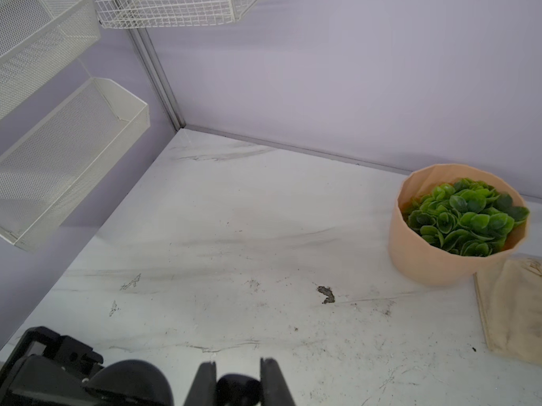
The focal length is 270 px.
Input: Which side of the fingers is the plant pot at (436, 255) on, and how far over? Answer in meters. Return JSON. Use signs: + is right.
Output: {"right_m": 0.245}
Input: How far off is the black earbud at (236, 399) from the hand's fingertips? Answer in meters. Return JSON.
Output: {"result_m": 0.008}
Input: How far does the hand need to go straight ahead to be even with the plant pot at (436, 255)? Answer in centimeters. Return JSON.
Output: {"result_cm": 20.5}
